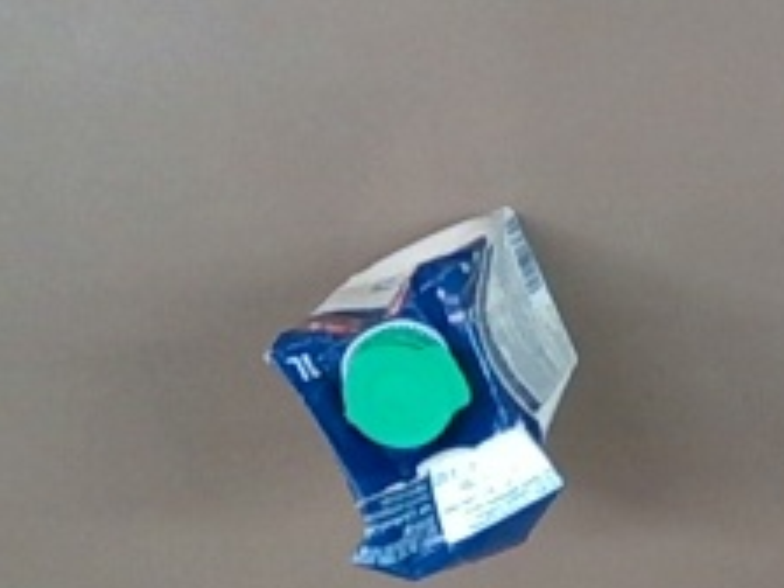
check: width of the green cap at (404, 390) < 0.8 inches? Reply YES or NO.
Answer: NO.
